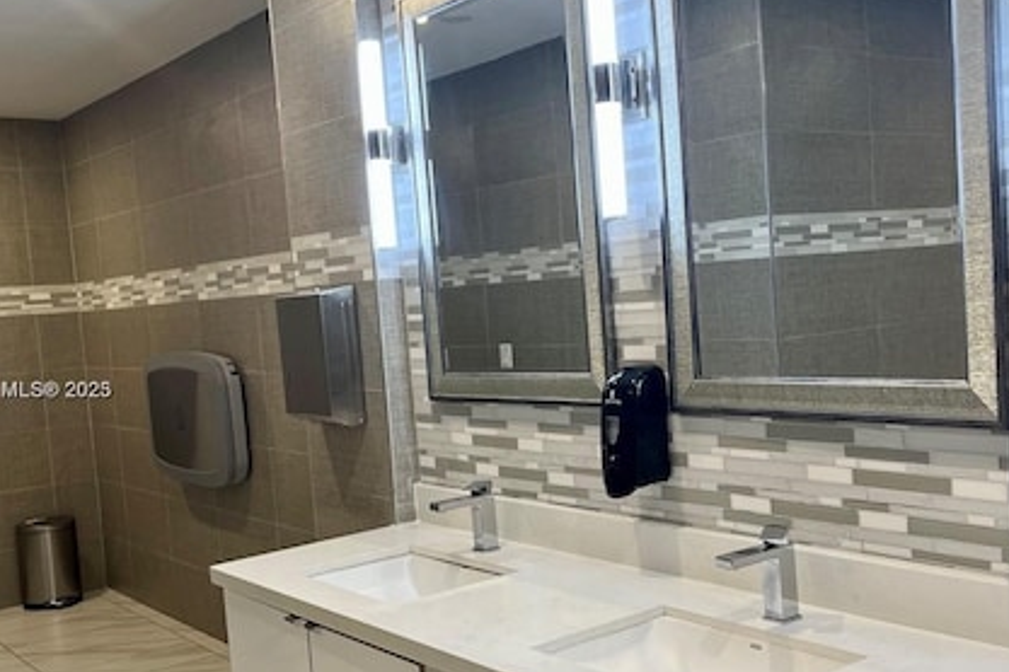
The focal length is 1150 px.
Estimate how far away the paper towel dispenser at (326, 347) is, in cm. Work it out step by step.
Edges: (316, 289), (330, 424)
Real span ≈ 36.4 cm
Apparent span = √((330 − 316)² + (424 − 289)²) = 136 px
Depth = focal length × real span / apparent span = 1150 × 36.4 / 136 = 307.8 cm
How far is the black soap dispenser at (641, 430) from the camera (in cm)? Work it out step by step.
Edges: (627, 364), (632, 494)
Real span ≈ 25.5 cm
Apparent span = √((632 − 627)² + (494 − 364)²) = 130 px
Depth = focal length × real span / apparent span = 1150 × 25.5 / 130 = 225.6 cm
